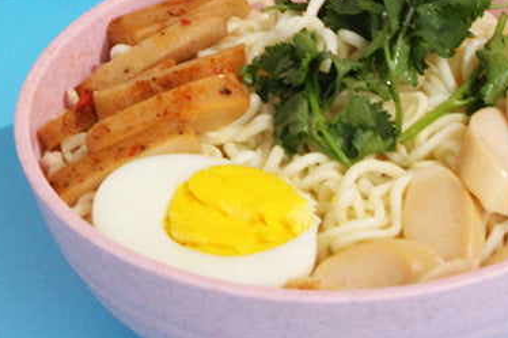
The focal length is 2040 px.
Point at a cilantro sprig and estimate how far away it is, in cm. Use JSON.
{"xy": [376, 69], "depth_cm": 50.8}
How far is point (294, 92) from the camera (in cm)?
50.2
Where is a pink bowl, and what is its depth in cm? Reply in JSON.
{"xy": [357, 319], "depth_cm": 42.9}
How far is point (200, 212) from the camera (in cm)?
47.5
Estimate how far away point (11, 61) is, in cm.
60.9
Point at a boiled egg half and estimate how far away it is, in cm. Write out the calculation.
Location: (208, 219)
Opposite edges: (97, 192), (314, 243)
Apparent size = sqrt((314 - 97)^2 + (243 - 192)^2) = 223 px
Physical size ≈ 5.2 cm
Distance = focal length * physical size / apparent size = 2040 * 5.2 / 223 = 47.6 cm
